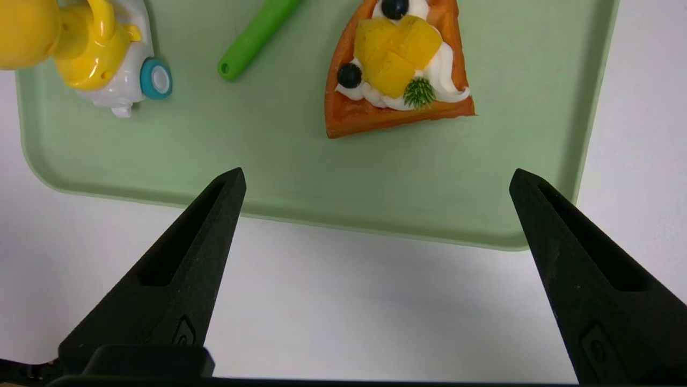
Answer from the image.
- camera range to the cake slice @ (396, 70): 16 centimetres
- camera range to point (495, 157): 21 centimetres
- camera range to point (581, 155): 20 centimetres
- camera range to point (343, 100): 19 centimetres
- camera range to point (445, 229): 23 centimetres
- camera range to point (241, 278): 26 centimetres
